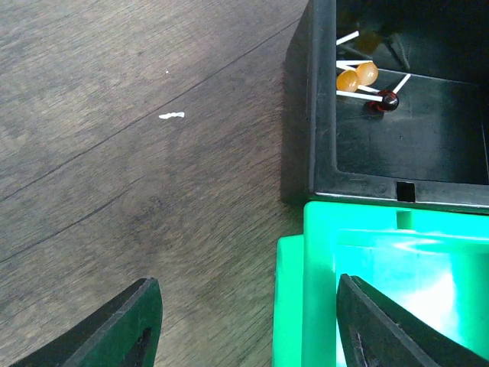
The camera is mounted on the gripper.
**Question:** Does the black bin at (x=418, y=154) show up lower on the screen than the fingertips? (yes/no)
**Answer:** no

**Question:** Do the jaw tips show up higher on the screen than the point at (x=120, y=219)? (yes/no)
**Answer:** no

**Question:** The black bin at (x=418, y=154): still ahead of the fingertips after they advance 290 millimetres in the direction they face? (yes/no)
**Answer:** no

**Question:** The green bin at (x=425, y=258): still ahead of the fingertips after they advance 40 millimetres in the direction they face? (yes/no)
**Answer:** yes

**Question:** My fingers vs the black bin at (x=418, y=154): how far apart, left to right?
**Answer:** 4.5 inches right

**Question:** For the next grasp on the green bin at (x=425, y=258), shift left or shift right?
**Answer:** right

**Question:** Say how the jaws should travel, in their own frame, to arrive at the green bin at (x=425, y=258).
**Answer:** 4.2 inches right, 1.7 inches down, 2.9 inches forward

